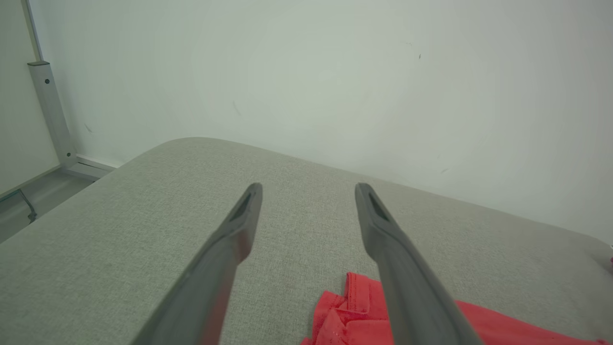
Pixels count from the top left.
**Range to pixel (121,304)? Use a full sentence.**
The depth of pixel (121,304) is 18.3 cm.

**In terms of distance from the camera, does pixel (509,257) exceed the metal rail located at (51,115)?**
no

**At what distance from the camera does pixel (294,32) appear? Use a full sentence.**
From the viewpoint of this photo, pixel (294,32) is 50.6 cm away.

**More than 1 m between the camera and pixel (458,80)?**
no

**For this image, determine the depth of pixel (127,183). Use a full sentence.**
Pixel (127,183) appears at a camera distance of 31.5 cm.

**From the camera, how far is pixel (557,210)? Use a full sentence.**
From the viewpoint of this photo, pixel (557,210) is 62.5 cm away.

